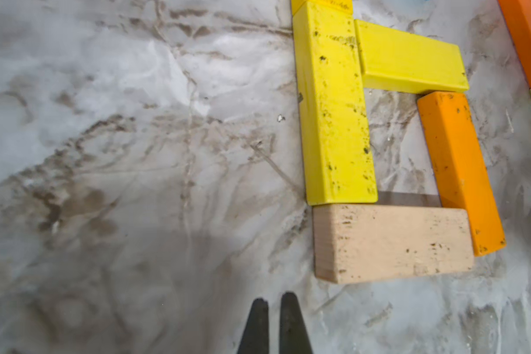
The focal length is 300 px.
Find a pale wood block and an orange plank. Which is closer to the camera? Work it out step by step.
Pale wood block: pixel (375, 242), depth: about 12.5 cm
Orange plank: pixel (465, 191), depth: about 16.2 cm
Depths: 12.5 < 16.2
Closer: pale wood block
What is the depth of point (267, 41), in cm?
14.2
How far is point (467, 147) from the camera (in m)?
0.171
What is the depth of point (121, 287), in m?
0.094
